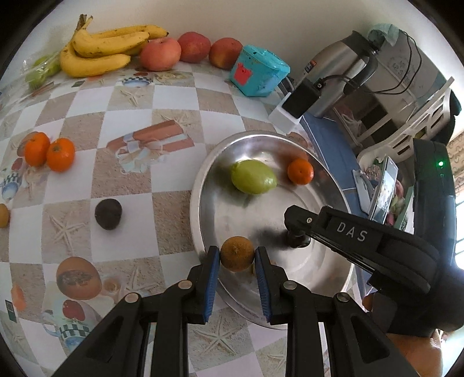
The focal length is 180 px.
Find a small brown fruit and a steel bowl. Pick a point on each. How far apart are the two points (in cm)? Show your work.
Small brown fruit: pixel (237, 253), depth ≈ 11.7 cm
Steel bowl: pixel (203, 186), depth ≈ 15.4 cm
Offset across the image ≈ 5.7 cm
Depth offset = 15.4 − 11.7 = 3.7 cm
Distance = √(offset across the image² + depth offset²) = √(5.7² + 3.7²) = 6.8 cm
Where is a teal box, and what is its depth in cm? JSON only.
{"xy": [258, 71], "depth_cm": 23.8}
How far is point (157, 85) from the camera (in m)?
0.212
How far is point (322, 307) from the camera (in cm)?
6.5
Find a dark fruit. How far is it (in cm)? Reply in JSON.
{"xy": [108, 214], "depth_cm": 12.1}
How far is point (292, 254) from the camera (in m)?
0.205
